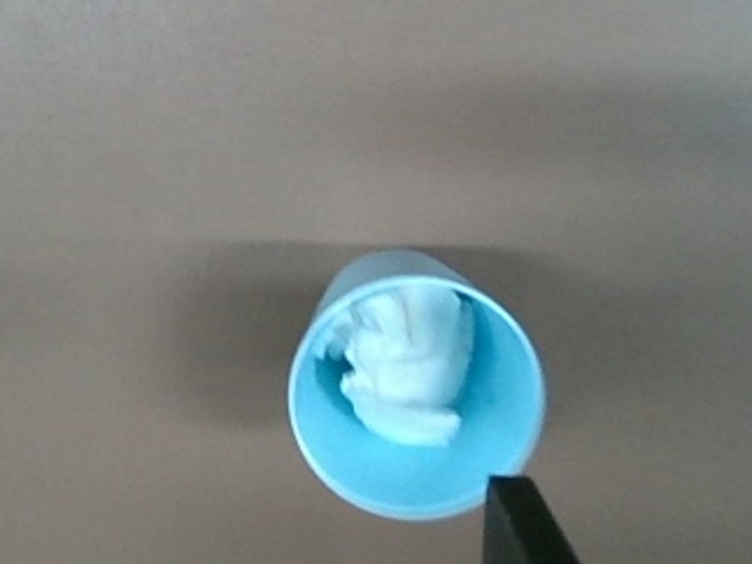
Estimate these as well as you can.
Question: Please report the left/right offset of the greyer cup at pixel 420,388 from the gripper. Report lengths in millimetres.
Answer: right by 60 millimetres

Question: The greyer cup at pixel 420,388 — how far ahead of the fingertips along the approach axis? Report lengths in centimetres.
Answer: 14.9 centimetres

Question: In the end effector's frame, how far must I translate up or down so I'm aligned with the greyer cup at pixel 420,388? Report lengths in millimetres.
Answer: down by 23 millimetres

